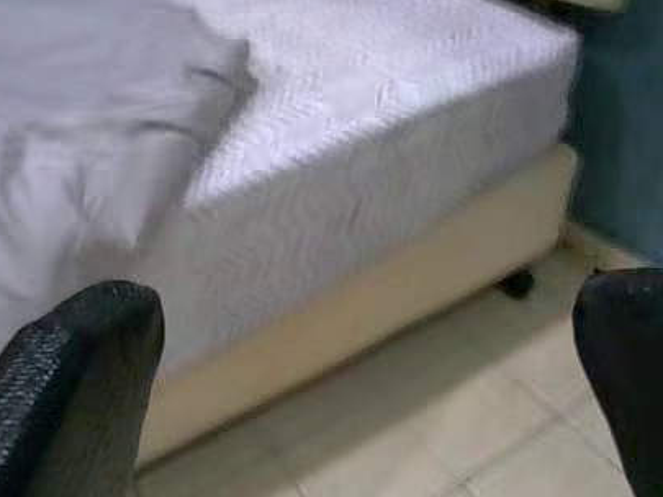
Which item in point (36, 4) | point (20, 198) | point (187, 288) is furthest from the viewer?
point (36, 4)

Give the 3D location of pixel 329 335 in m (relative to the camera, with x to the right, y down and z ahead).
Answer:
(-0.002, 0.115, 0.881)

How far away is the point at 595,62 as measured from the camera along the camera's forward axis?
96.8cm

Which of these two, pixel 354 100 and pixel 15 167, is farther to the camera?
pixel 354 100

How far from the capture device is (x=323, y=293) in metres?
0.829

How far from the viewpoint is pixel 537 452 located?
903mm

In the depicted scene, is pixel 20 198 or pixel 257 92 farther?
pixel 257 92

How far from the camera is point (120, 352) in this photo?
0.084 metres

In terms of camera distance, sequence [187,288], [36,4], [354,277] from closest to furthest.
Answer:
[187,288], [354,277], [36,4]

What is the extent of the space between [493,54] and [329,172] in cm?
28.4

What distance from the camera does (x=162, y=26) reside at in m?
0.889

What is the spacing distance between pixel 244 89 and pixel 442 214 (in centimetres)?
30.4

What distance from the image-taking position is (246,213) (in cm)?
69.6

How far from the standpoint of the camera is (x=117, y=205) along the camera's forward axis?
60.7 cm

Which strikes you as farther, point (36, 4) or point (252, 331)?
point (36, 4)

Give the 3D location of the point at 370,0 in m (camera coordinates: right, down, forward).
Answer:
(0.058, -0.365, 0.982)

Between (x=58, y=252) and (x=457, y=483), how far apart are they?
58.9 cm

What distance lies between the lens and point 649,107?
3.030ft

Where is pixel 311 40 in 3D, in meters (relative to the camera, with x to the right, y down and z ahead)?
(-0.026, -0.280, 0.896)

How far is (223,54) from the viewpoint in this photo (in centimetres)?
75.2

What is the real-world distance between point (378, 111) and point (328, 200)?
0.382ft

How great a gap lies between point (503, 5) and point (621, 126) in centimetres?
24.8

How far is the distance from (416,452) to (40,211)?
590 millimetres
